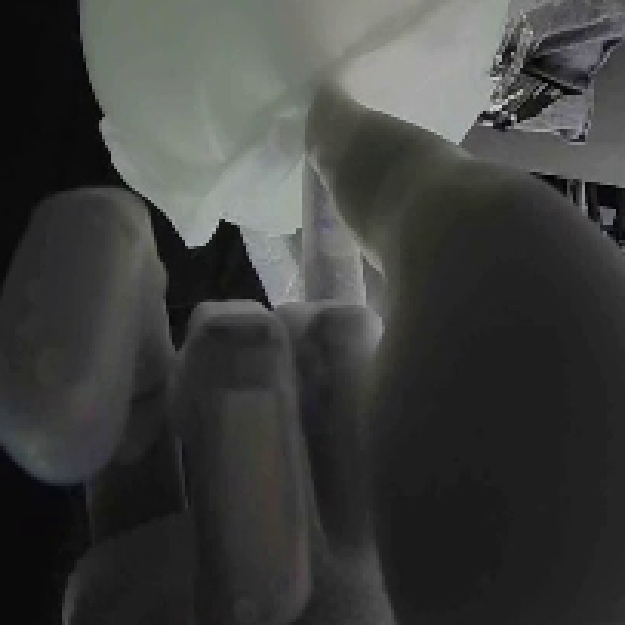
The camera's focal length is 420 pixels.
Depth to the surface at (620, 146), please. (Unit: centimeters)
40.6 cm
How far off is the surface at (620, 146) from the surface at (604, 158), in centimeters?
6.2 cm
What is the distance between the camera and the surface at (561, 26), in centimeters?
22.5 cm
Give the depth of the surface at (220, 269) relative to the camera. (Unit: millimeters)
1056 mm
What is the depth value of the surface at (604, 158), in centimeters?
46.4 cm
